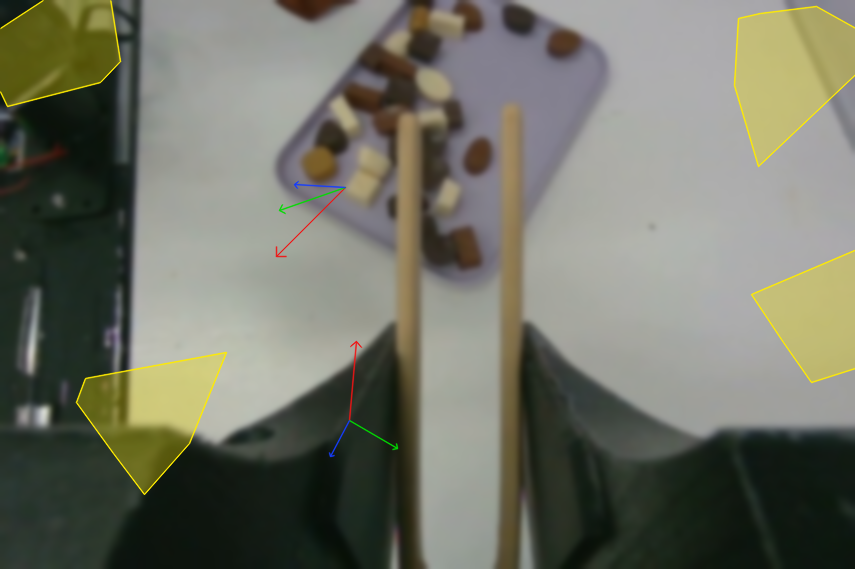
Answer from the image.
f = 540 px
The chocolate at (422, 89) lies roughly 0.410 metres from the fingertips.
